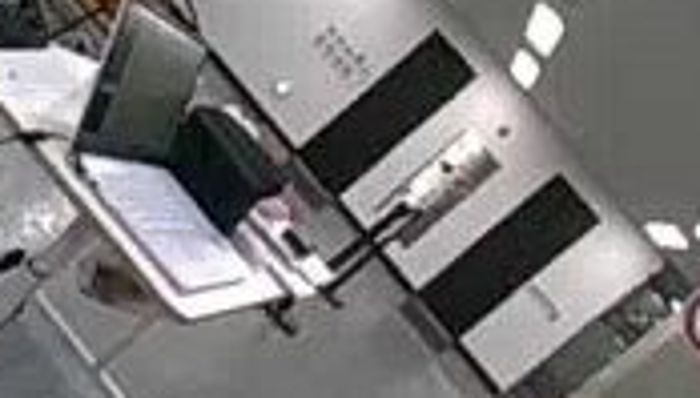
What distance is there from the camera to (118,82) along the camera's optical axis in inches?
48.46

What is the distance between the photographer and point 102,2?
6.277 meters

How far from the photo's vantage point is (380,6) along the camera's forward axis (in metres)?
8.302

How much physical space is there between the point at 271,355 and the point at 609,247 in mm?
5715

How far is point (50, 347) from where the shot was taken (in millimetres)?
2400

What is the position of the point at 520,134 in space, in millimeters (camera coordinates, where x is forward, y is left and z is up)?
(8798, -1709, 634)

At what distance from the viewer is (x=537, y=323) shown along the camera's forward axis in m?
9.173

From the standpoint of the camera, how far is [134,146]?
4.414 ft

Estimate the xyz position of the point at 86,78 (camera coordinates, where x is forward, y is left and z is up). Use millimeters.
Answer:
(1595, 475, 216)

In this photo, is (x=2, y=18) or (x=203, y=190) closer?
(x=2, y=18)

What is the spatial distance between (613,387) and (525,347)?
1.571 meters

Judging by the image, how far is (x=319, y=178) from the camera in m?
8.653

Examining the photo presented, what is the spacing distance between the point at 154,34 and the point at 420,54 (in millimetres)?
7385

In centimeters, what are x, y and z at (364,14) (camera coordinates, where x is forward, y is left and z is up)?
(830.7, -13.2, 172.1)

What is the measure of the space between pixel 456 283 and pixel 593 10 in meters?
3.893

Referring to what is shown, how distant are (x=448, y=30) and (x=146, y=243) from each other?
7.572 m

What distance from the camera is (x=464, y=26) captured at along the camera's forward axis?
865.3cm

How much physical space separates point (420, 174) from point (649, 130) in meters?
2.533

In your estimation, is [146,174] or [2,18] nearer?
[2,18]

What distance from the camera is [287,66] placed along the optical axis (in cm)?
833.8
